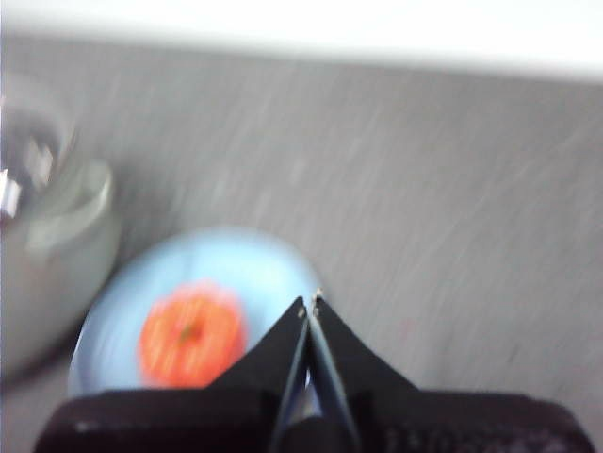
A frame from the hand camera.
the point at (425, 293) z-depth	399mm
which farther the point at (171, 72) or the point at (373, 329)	The point at (171, 72)
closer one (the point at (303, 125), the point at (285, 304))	The point at (285, 304)
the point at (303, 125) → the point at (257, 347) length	548mm
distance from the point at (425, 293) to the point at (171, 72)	583mm
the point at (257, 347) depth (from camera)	94mm
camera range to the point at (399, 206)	487mm
